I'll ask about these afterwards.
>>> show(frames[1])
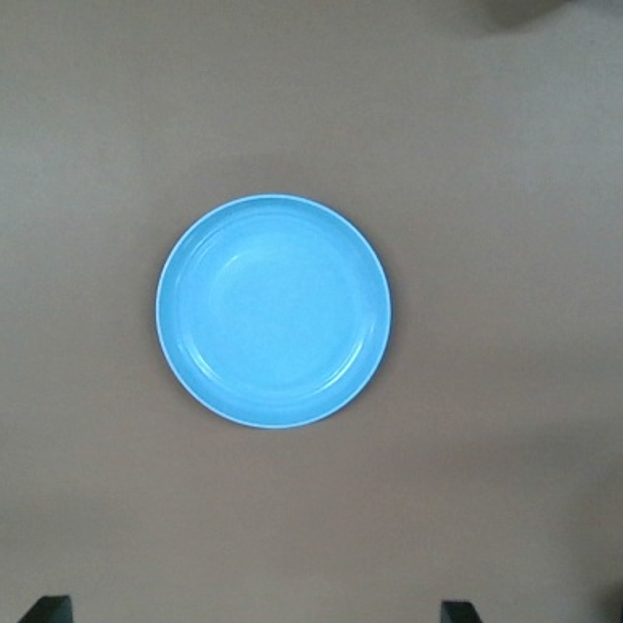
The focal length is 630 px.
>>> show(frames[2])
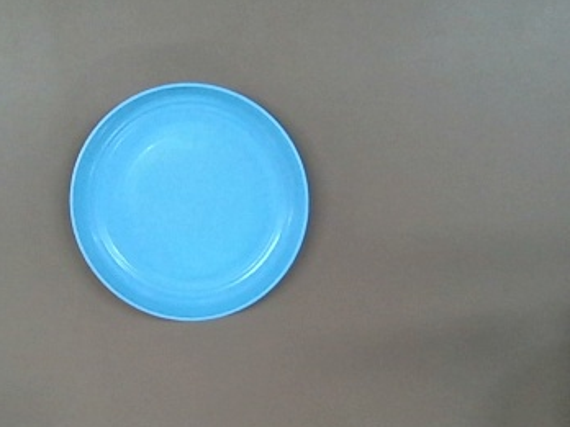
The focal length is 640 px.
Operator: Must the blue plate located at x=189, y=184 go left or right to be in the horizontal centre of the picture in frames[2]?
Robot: Right
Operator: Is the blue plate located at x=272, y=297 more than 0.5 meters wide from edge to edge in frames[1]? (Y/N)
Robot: N
